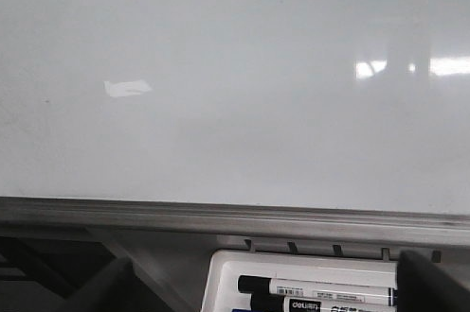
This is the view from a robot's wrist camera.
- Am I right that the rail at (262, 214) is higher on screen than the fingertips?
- Yes.
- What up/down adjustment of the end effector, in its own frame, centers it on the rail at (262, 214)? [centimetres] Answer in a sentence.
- The gripper's vertical error to the rail at (262, 214), expressed in its own frame, is 6.1 cm down.
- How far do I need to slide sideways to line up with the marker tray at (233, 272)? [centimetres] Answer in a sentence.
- With respect to the gripper tips, the lateral displacement of the marker tray at (233, 272) is 2.7 cm left.
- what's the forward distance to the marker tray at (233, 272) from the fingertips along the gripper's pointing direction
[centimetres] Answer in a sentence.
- For the fingertips to be even with the marker tray at (233, 272), the arm must advance 28.4 cm.
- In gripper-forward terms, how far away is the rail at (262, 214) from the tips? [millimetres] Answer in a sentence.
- In the pointing direction, the distance still to close between the jaws and the rail at (262, 214) is 162 mm.
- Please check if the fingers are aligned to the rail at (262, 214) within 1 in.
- no
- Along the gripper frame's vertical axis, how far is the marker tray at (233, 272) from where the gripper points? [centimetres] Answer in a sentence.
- The gripper's vertical error to the marker tray at (233, 272), expressed in its own frame, is 18.7 cm down.
